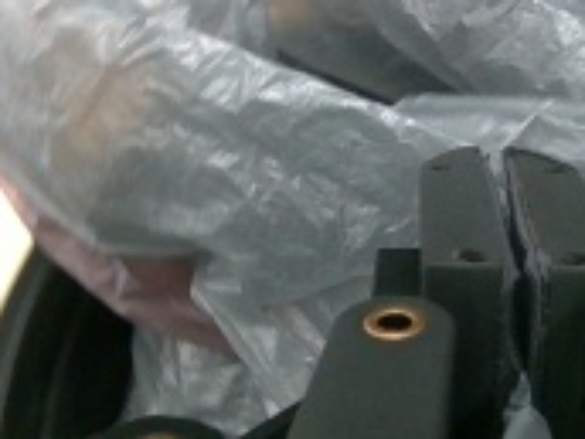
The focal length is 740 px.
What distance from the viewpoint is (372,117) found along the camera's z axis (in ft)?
0.400

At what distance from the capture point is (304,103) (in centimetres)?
12.4

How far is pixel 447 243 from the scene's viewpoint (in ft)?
0.282

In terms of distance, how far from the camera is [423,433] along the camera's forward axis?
6.0 centimetres

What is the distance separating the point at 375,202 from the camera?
0.130 m

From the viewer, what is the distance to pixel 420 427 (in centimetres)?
6.1

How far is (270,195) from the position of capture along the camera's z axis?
13.4 cm

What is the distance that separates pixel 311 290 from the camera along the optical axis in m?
0.145

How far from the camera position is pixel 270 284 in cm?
14.6

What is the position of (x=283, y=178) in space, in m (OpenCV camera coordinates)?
(-0.001, -0.007, 0.132)
